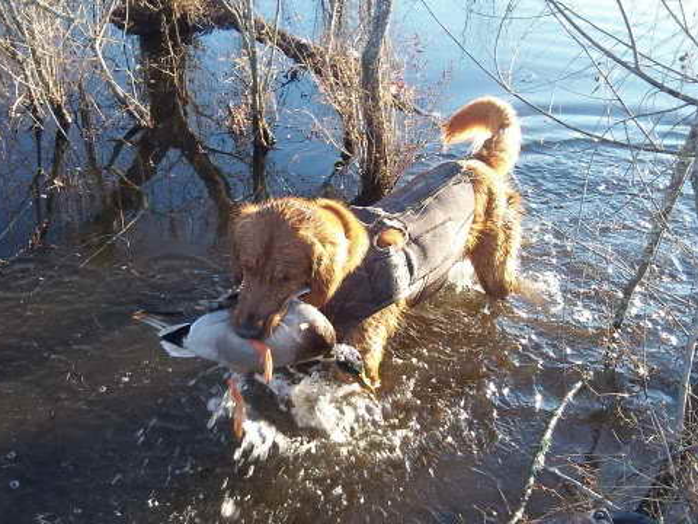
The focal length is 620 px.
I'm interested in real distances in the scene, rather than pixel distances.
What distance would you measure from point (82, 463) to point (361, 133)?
4464mm

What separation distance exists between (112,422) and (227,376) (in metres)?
0.82

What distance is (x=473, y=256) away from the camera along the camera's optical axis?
493 centimetres

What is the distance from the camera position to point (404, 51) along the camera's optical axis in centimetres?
743

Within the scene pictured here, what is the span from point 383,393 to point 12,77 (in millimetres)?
5518

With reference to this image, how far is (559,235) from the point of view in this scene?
6.65 m

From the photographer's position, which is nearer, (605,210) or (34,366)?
(34,366)

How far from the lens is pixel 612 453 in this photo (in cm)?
419

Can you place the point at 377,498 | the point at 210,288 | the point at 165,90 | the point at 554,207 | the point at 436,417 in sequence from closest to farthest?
the point at 377,498
the point at 436,417
the point at 210,288
the point at 554,207
the point at 165,90

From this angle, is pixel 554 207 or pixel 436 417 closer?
pixel 436 417

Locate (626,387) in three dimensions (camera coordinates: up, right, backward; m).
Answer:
(-0.94, 2.06, -4.75)

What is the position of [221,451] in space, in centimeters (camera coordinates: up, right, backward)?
(-118, -79, -379)

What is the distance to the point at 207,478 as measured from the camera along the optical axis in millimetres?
3617

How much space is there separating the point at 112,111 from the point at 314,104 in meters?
2.78

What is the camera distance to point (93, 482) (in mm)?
3485

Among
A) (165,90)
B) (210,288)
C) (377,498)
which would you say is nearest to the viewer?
(377,498)

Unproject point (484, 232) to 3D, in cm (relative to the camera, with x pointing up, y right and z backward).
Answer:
(23, 103, -478)

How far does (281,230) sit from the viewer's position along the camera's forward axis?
120 inches

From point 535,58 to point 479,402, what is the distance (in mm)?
7469

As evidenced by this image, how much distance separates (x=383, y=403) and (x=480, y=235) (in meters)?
1.48

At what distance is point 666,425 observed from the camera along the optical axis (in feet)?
13.0

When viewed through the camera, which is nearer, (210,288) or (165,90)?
(210,288)

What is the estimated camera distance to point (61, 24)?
668 cm
